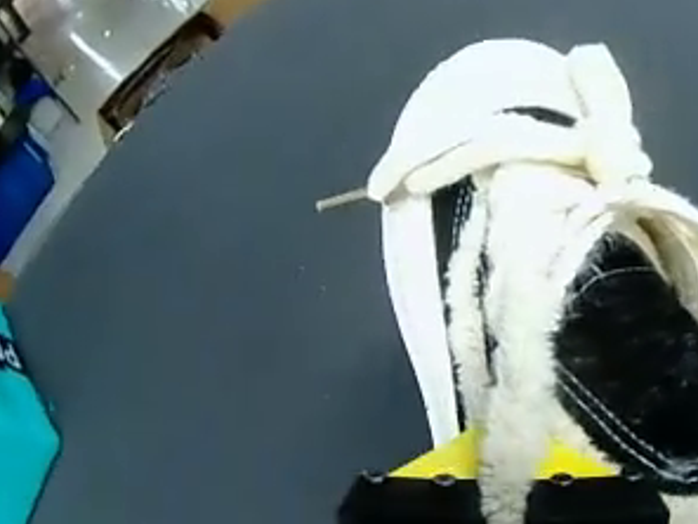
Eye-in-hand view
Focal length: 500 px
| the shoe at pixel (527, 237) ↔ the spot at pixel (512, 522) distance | 6.4 centimetres |
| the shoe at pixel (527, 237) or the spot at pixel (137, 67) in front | the shoe at pixel (527, 237) |
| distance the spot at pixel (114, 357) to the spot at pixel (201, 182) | 16.5 centimetres |
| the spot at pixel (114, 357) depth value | 38.0 centimetres |
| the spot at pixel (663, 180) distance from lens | 27.6 centimetres |
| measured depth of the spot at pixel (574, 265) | 10.3 centimetres |
